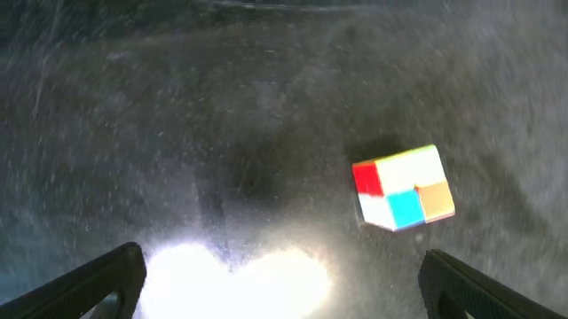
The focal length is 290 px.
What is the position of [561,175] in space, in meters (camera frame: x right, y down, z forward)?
(0.275, 0.013, 0.284)

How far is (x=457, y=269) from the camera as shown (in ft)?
0.263

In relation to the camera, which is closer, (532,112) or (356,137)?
(356,137)

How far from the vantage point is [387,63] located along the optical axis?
10.77 inches

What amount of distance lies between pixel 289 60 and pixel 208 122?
92mm

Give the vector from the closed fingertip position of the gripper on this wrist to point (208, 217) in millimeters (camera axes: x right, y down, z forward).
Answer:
(-62, 15, 140)

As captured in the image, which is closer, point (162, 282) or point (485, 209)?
point (162, 282)

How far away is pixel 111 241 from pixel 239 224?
0.101m

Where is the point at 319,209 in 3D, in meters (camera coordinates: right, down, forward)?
(0.032, 0.041, 0.252)

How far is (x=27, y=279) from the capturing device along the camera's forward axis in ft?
0.715

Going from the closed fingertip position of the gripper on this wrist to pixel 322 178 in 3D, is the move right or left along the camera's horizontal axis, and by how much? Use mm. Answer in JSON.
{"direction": "right", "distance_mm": 35}

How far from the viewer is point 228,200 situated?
9.56 inches

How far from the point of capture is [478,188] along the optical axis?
10.71 inches

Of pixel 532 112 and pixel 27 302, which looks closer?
pixel 27 302

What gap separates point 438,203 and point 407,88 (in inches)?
4.66

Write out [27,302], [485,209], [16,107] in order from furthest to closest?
[485,209] > [16,107] > [27,302]

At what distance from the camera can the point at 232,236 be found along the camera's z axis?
24.0 centimetres

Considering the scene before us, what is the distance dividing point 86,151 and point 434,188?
27.1 centimetres

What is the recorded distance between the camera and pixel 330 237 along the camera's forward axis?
0.820 feet

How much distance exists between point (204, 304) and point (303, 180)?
0.129 metres

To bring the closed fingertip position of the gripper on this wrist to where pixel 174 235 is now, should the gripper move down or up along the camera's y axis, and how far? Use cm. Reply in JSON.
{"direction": "down", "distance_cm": 2.9}

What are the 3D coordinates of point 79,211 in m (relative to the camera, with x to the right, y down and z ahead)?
(-0.160, 0.039, 0.227)

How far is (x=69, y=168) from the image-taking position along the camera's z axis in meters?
0.229

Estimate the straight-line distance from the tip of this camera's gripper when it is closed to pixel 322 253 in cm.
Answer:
16.0

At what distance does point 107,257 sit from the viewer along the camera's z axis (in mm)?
82

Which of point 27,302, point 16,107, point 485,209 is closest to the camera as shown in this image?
point 27,302
